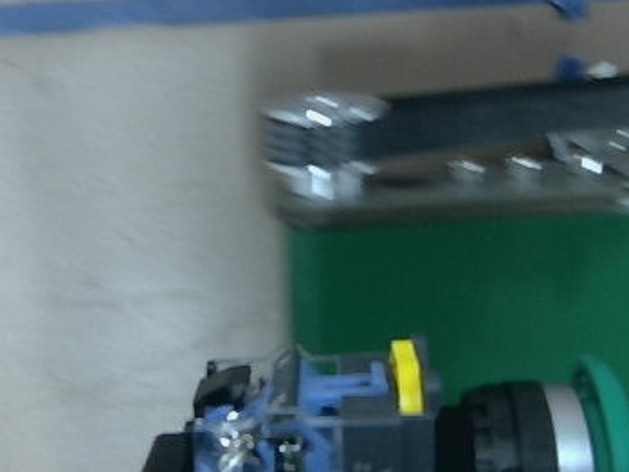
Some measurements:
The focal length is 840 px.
**Question:** How much farther into the scene does the spot at pixel x=17, y=290 lie than the spot at pixel x=433, y=179 (mm)?
**Answer:** Roughly 73 millimetres.

**Question:** Tell me the distance from the camera to the spot at pixel x=382, y=285. Report lengths in mm.
**Answer:** Maybe 196 millimetres.

**Question:** Distance of the spot at pixel x=433, y=179 relative to the spot at pixel x=191, y=393 (mm)?
**Answer:** That's roughly 130 millimetres.

**Question:** Estimate the real-world distance between the spot at pixel x=429, y=27 and the spot at pixel x=82, y=224. Report lengths in mm.
**Answer:** approx 124 millimetres

**Question:** From this vantage point, how far off is the spot at pixel x=247, y=80 (mm)?
**Answer:** Roughly 251 millimetres from the viewpoint.

**Question:** State how much farther from the camera the spot at pixel x=191, y=393 is than the spot at pixel x=429, y=27. Report lengths in mm.
**Answer:** Just about 39 millimetres.

**Question:** From where this photo was taken, how far away is the spot at pixel x=82, y=224 (mm)?
**Answer:** 265 millimetres or so.

